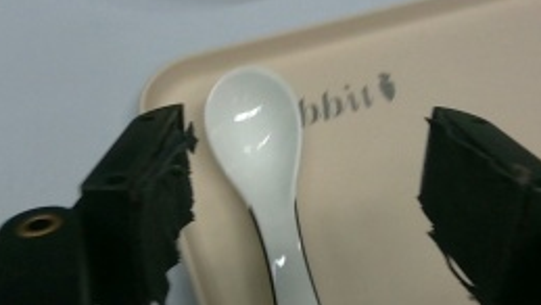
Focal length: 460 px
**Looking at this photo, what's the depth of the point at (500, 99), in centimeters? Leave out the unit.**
23.9

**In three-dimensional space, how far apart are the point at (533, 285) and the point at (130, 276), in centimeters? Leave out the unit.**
6.7

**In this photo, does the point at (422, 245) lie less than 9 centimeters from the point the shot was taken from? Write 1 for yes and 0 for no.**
0

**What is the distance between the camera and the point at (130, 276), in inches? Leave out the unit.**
2.9

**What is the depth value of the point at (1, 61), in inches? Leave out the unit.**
9.8

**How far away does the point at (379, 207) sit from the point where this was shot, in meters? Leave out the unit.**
0.198

